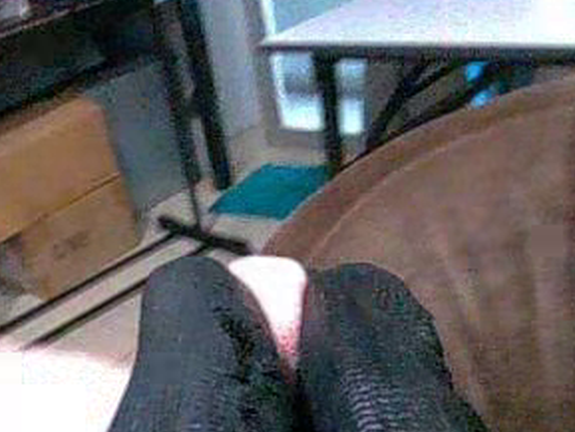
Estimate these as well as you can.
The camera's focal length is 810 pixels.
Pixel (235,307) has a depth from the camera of 80 millimeters.
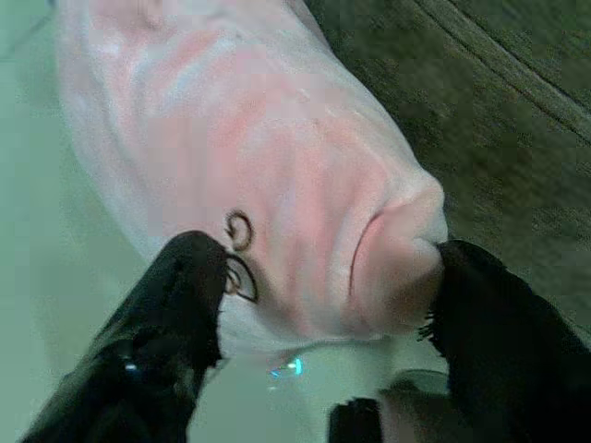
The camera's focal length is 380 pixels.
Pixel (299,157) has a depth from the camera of 102 millimeters.
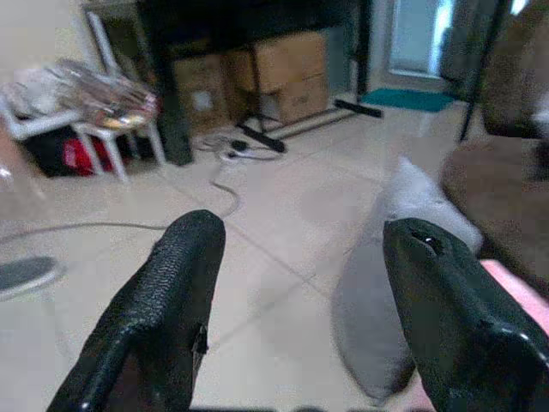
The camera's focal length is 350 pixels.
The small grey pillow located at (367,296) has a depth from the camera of 630 millimeters.
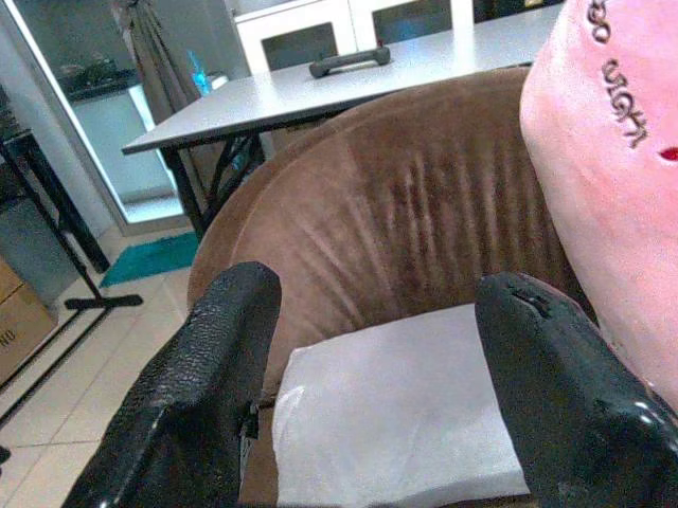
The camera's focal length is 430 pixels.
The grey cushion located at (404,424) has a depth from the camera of 424 millimeters.
